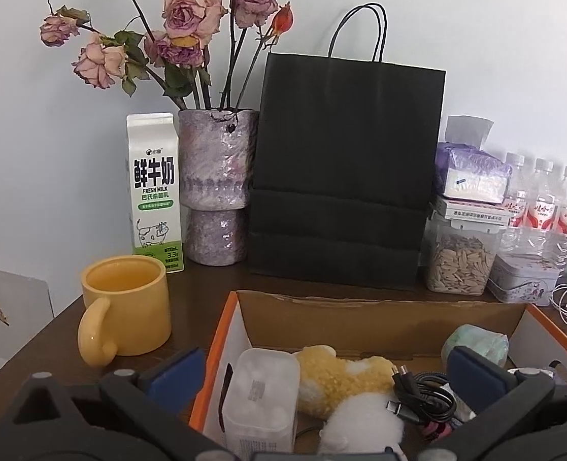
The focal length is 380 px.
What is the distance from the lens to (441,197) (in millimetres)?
485

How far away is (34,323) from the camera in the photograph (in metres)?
0.85

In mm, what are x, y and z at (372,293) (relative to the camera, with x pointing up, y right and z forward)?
(-91, 128, 530)

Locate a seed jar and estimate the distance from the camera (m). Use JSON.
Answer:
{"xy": [461, 257], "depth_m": 0.511}

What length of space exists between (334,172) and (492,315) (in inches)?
11.11

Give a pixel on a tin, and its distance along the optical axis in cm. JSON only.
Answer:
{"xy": [524, 281], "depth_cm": 48.7}

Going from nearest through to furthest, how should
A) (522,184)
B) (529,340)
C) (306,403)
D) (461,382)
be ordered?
(461,382) → (306,403) → (529,340) → (522,184)

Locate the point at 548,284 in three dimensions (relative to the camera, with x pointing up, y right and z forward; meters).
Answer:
(-0.079, 0.416, 0.487)

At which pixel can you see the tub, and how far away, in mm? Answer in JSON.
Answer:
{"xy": [260, 399], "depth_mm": 204}

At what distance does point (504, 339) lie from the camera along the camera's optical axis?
1.005 ft

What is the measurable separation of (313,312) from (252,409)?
17.5 centimetres

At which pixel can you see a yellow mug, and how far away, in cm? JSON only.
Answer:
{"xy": [126, 308], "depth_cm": 33.9}

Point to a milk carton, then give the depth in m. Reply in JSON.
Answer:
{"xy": [155, 201], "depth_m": 0.514}

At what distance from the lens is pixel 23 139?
0.70 m

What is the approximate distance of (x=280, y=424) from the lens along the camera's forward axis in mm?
192

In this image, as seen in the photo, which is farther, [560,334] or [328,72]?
[328,72]

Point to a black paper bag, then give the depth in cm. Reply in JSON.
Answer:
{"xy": [344, 170], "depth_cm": 51.7}

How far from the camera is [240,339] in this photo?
0.34 metres

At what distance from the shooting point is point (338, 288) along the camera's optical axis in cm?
54.6

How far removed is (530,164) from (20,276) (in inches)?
45.99

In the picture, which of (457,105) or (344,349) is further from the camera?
(457,105)

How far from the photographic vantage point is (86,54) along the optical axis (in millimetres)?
395

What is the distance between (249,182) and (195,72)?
182 millimetres
